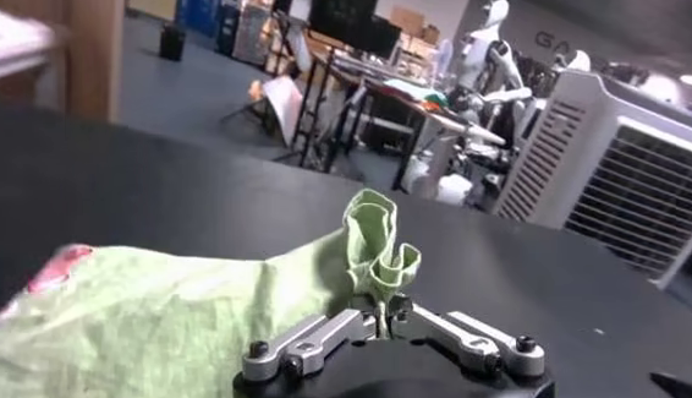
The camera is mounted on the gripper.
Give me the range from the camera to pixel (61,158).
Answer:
442 mm
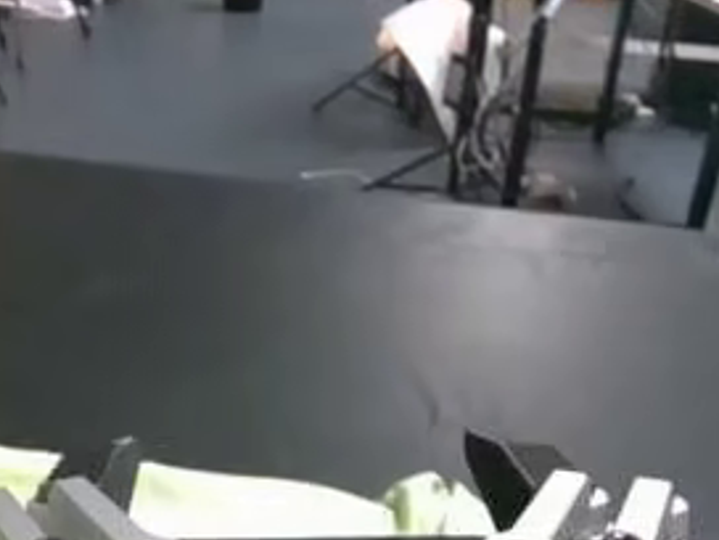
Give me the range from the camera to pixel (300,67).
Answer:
3981 mm
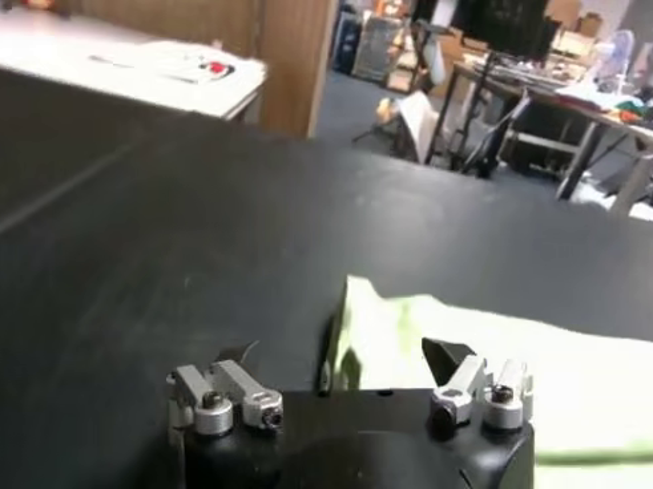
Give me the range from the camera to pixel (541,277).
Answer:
404 mm
